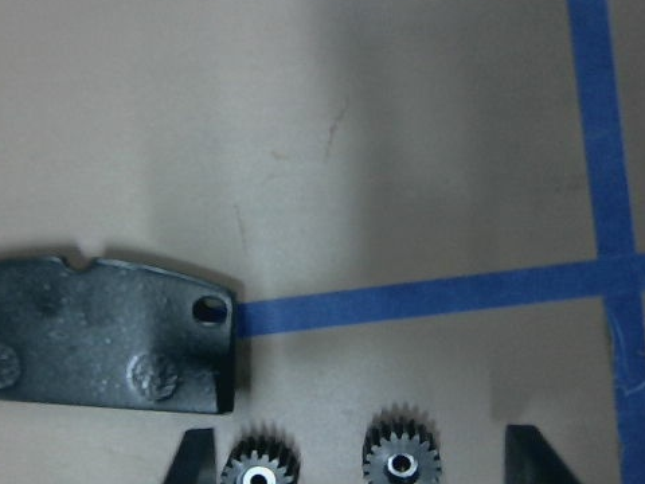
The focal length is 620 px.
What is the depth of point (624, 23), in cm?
16.4
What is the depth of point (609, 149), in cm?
16.8
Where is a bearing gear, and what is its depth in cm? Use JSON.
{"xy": [401, 452], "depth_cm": 17.5}
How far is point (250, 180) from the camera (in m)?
0.18
